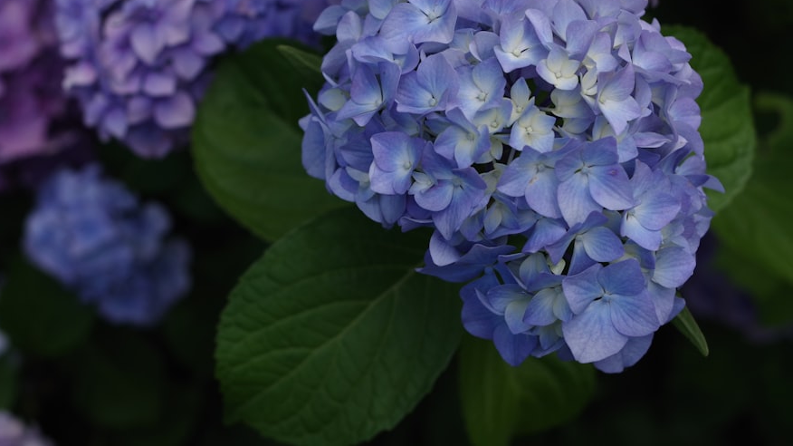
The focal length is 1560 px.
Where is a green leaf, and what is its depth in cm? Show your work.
Pixel: (258, 142)
Opposite edges: (245, 52), (272, 238)
Size in pixels = sqrt((272 - 245)^2 + (238 - 52)^2) = 188 px
Actual size: about 8.2 cm
Depth = focal length * actual size / size in pixels = 1560 * 8.2 / 188 = 68.0 cm
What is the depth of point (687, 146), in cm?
53.4
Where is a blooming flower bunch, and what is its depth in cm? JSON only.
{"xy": [520, 150], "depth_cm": 51.6}
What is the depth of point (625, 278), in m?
0.515
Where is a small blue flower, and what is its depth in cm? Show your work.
Pixel: (108, 246)
Opposite edges: (39, 193), (175, 300)
Size in pixels = sqrt((175 - 39)^2 + (300 - 193)^2) = 173 px
Actual size: about 9.2 cm
Depth = focal length * actual size / size in pixels = 1560 * 9.2 / 173 = 83.0 cm
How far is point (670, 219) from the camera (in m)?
0.516
